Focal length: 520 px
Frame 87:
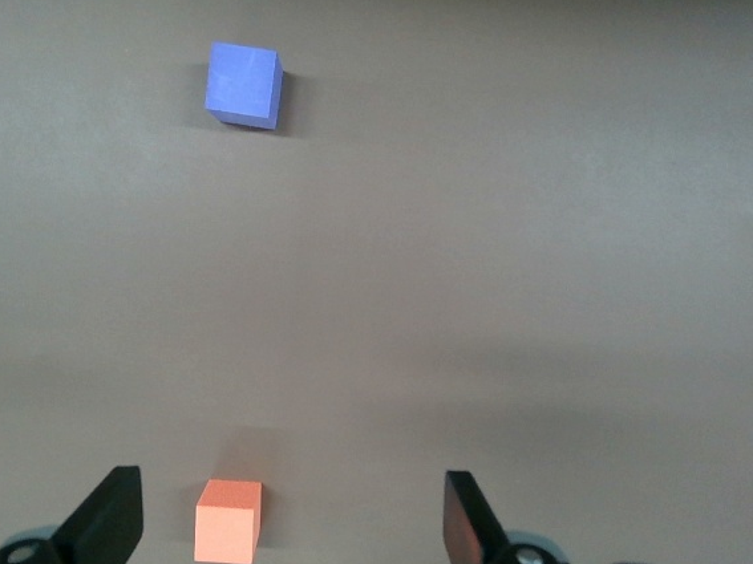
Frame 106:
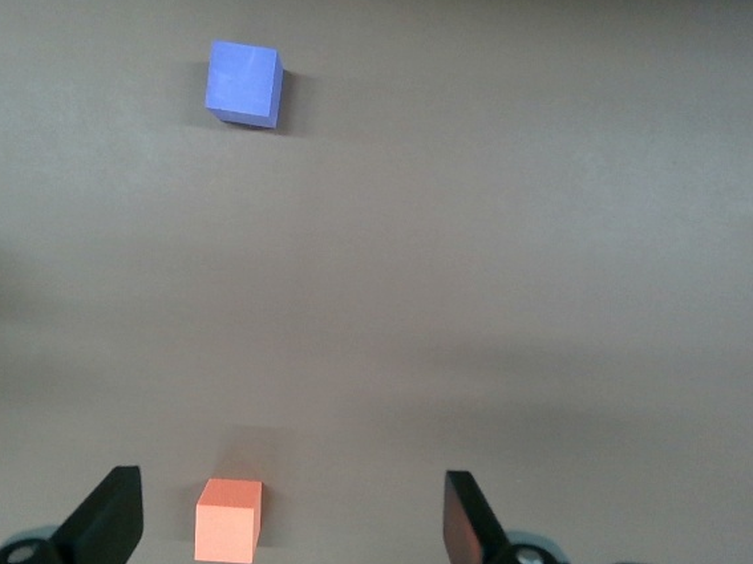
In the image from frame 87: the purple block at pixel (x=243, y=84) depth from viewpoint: 46.2 centimetres
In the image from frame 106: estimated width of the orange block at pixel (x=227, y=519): 6.8 centimetres
